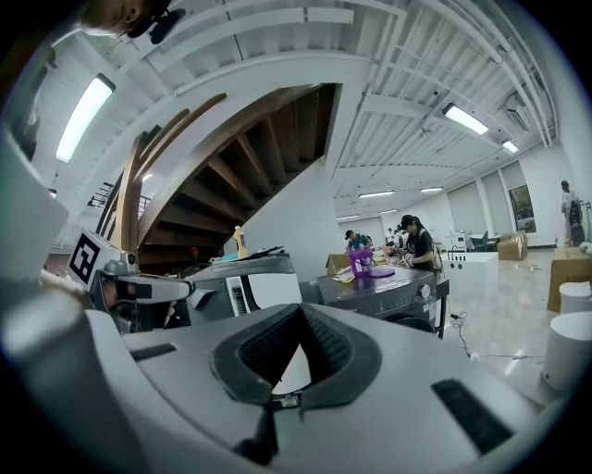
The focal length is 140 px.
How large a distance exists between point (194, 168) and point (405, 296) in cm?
140.5

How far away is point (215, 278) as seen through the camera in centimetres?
63.6

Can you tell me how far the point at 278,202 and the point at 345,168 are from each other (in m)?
1.692

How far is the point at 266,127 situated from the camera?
0.946 meters

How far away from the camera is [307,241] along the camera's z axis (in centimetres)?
197.8

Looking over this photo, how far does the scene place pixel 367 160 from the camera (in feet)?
8.038

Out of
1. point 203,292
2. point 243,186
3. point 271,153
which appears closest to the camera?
point 203,292

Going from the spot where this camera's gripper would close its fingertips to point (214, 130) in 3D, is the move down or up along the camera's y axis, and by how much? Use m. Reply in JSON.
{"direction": "up", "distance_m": 0.810}

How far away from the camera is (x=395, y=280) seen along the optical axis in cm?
61.8

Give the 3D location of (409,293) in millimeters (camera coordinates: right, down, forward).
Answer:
(506, 264, 520)

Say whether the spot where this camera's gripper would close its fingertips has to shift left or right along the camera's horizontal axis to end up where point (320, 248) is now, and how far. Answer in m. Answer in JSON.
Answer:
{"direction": "right", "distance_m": 0.312}

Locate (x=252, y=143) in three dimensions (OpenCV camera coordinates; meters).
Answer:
(-0.415, -0.833, 1.094)

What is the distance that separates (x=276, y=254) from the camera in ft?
2.947

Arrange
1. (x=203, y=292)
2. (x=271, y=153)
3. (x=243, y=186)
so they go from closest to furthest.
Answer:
1. (x=203, y=292)
2. (x=271, y=153)
3. (x=243, y=186)

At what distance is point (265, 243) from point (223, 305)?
4.522 ft

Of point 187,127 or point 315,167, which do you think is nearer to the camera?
point 187,127

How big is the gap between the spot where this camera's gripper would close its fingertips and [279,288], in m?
0.643

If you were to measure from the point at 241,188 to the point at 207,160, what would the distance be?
0.639 meters

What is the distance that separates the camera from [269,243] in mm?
1966

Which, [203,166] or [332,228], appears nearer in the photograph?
[203,166]

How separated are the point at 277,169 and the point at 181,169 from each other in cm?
106.0

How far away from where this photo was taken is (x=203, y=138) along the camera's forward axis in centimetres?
77.0

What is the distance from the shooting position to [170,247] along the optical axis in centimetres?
120.8

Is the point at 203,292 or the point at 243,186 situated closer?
the point at 203,292

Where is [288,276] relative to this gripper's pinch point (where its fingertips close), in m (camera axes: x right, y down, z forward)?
(-0.054, 0.172, 0.646)

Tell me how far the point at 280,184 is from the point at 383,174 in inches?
107.17

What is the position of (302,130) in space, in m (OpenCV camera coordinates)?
(0.042, -1.175, 1.360)
